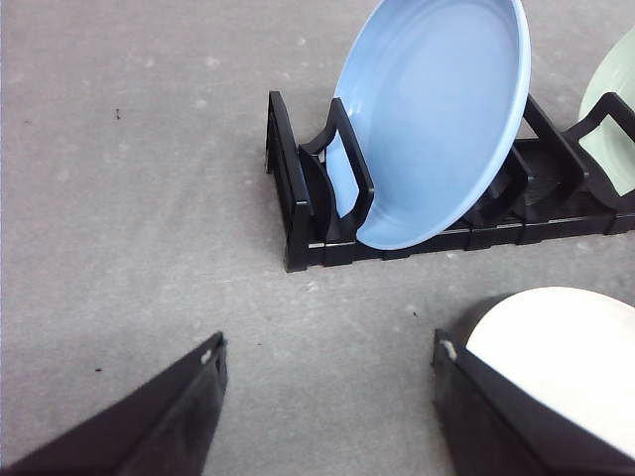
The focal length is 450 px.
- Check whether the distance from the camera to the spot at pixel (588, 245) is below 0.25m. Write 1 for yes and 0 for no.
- 0
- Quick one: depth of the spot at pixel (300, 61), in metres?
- 0.531m.
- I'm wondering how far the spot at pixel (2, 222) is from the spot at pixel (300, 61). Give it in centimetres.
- Close to 34.5cm.
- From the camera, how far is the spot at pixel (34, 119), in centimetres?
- Looks like 41.3cm.
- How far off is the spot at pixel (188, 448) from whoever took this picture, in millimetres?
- It's roughly 94mm from the lens.
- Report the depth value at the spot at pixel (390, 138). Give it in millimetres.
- I'd estimate 365mm.
